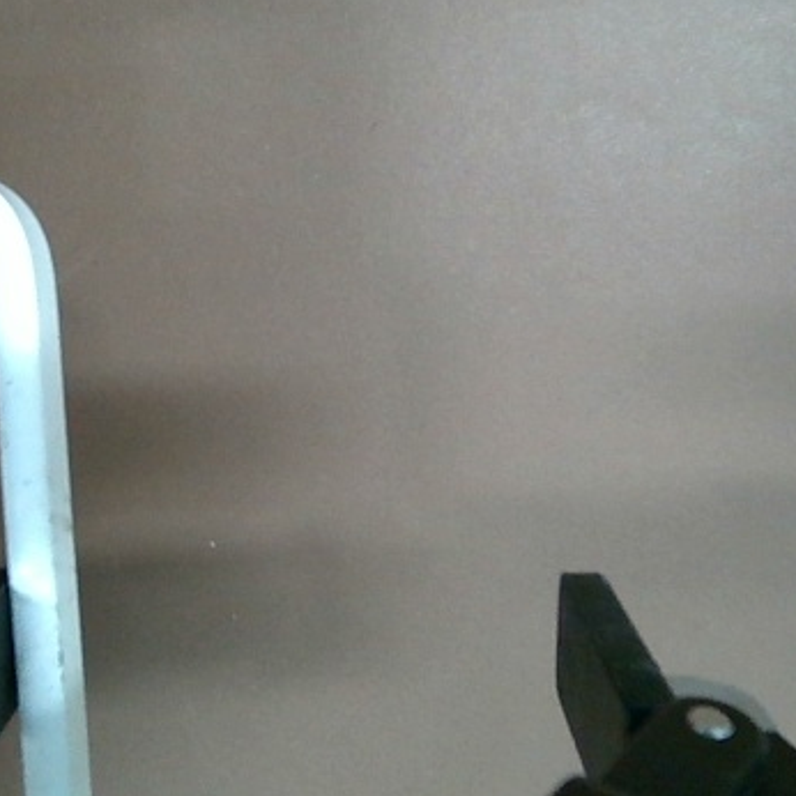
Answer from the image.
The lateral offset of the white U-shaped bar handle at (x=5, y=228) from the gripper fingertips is 4.4 cm to the left.
